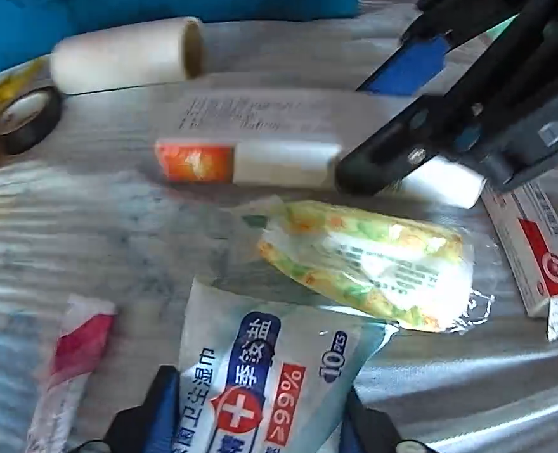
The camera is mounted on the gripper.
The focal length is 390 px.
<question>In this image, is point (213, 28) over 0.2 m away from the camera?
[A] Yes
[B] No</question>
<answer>[A] Yes</answer>
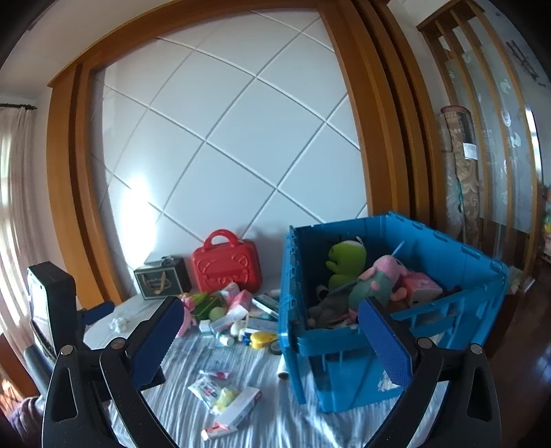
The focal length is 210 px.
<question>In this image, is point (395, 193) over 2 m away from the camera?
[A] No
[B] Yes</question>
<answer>[A] No</answer>
